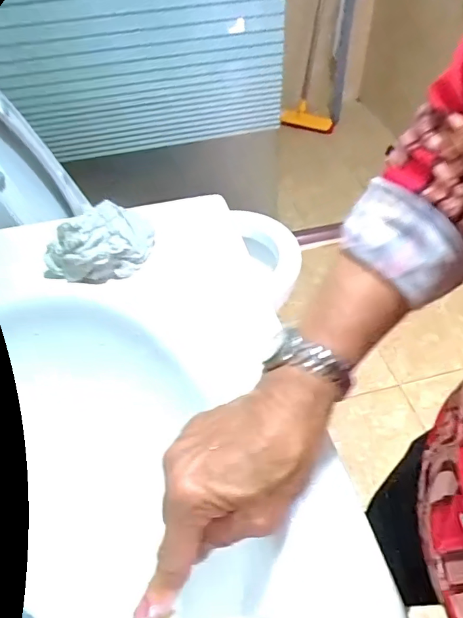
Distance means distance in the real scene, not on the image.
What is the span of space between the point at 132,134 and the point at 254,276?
0.555 m

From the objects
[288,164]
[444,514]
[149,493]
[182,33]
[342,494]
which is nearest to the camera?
[444,514]

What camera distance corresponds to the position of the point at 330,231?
5.306ft

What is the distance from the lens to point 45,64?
3.380ft

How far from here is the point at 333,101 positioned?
85.95 inches

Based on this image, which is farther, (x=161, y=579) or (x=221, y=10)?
(x=221, y=10)

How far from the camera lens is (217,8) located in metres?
1.062

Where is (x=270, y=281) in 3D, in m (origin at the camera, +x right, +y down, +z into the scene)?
(0.092, -0.065, 1.124)

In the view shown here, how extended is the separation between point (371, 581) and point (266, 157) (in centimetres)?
163.4

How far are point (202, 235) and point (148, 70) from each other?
406 millimetres

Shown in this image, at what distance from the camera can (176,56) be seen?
3.626ft

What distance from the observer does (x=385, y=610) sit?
11.57 inches

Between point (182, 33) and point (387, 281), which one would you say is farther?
point (182, 33)

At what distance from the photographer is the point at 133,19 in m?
1.003

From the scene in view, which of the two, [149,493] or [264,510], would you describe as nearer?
[264,510]

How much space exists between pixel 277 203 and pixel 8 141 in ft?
3.653

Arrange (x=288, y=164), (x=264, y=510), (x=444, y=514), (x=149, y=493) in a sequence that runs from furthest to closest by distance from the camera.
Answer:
1. (x=288, y=164)
2. (x=149, y=493)
3. (x=444, y=514)
4. (x=264, y=510)

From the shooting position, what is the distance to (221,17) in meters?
1.088

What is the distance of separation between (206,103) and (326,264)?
2.137ft

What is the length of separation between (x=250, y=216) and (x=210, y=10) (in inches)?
17.89

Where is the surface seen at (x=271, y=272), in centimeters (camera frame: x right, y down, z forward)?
(9.4, -8.5, 111.7)

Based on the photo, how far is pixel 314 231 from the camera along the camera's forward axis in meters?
1.597

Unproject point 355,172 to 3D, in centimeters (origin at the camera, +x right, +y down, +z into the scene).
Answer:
(46.7, -51.6, 180.9)
